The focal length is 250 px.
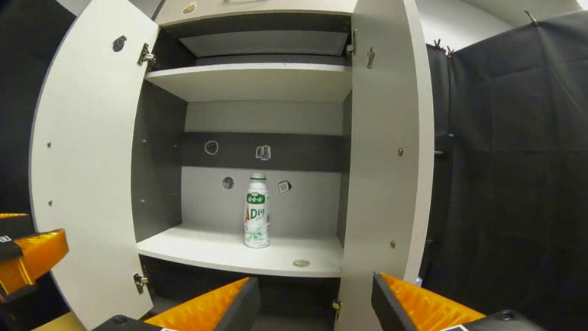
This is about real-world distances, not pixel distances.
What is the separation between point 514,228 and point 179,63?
131.5cm

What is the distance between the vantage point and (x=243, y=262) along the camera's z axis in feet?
1.519

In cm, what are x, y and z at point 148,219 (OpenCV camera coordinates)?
(-37.0, 14.9, 52.6)

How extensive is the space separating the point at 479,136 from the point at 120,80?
4.038 ft

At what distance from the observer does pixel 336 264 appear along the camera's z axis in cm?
46.4

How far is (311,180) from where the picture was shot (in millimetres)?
709

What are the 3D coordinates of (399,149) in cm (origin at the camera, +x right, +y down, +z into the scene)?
(9.6, -1.7, 20.6)

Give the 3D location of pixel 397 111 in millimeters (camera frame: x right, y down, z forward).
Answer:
(99, -59, 217)

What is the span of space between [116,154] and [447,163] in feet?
4.021

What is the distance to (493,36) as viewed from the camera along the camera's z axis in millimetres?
678

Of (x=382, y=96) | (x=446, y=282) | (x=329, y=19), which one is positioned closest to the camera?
(x=382, y=96)

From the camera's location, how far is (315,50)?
0.653 m

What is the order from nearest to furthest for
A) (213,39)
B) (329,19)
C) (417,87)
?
(417,87) < (329,19) < (213,39)

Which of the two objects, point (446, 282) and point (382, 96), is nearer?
point (382, 96)

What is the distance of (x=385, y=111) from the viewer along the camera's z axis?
250 mm

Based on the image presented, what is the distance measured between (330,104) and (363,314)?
0.622 metres

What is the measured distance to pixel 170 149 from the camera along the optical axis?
0.640m

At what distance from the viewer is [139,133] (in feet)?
1.538

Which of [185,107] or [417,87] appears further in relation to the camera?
[185,107]

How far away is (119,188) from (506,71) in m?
1.355

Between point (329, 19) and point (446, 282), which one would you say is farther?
point (446, 282)

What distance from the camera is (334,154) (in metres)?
0.705

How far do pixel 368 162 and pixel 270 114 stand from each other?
1.509 ft
